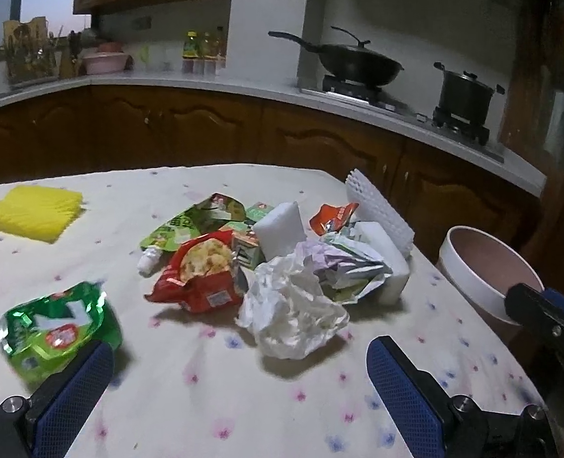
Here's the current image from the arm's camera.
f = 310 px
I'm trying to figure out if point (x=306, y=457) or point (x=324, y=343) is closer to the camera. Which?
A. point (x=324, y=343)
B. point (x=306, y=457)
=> B. point (x=306, y=457)
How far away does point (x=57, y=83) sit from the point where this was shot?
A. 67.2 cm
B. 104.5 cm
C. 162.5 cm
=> B. 104.5 cm
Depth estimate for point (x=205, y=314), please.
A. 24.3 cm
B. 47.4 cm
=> A. 24.3 cm
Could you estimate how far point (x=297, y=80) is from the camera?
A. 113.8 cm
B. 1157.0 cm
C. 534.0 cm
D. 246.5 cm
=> A. 113.8 cm
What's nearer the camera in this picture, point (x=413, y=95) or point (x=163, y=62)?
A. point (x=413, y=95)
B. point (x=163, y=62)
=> A. point (x=413, y=95)
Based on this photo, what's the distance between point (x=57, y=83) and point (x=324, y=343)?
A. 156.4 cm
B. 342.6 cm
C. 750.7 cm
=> A. 156.4 cm
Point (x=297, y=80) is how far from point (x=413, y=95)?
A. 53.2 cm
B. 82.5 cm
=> A. 53.2 cm
